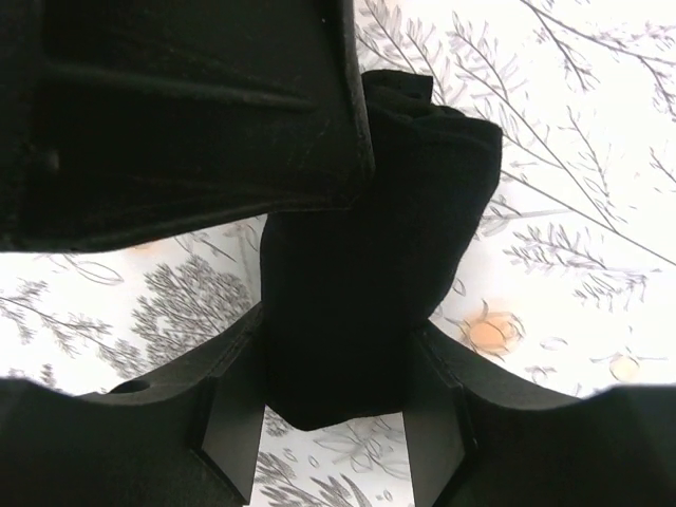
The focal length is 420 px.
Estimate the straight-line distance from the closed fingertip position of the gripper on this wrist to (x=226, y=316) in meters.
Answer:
0.05

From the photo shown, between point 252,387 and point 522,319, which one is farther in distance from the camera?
point 522,319

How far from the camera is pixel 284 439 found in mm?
177

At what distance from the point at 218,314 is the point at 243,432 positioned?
0.246 ft

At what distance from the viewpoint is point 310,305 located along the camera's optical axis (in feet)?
0.37

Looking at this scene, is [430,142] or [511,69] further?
[511,69]

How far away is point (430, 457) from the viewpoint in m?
0.09

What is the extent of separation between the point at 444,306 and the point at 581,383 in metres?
0.06

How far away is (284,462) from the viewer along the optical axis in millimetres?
181

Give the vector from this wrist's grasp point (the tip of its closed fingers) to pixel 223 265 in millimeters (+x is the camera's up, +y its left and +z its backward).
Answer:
(16, 43, -10)

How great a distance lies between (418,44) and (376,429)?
142 mm

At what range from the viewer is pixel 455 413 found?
7.0 centimetres

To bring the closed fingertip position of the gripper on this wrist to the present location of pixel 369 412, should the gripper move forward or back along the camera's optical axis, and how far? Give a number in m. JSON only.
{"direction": "back", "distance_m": 0.026}

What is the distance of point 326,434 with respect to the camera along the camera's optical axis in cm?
17.3

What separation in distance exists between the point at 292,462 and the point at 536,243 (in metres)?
0.13

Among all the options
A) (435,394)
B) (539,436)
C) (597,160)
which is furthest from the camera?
(597,160)

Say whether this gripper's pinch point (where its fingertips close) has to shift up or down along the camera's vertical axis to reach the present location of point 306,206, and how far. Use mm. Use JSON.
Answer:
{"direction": "up", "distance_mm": 31}

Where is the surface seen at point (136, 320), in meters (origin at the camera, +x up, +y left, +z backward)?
(-0.026, 0.085, -0.173)

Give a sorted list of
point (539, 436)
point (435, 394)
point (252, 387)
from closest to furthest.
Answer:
1. point (539, 436)
2. point (435, 394)
3. point (252, 387)

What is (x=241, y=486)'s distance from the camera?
0.10 meters

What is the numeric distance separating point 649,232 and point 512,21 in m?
0.08

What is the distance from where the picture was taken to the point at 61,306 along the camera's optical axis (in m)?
0.18

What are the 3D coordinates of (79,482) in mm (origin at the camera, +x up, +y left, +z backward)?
(-24, 27, -43)

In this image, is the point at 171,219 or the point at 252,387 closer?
the point at 171,219

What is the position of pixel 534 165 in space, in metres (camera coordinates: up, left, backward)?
(0.030, -0.063, -0.132)

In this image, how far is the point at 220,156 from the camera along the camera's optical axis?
0.07 meters

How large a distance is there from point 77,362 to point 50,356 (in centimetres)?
1.4
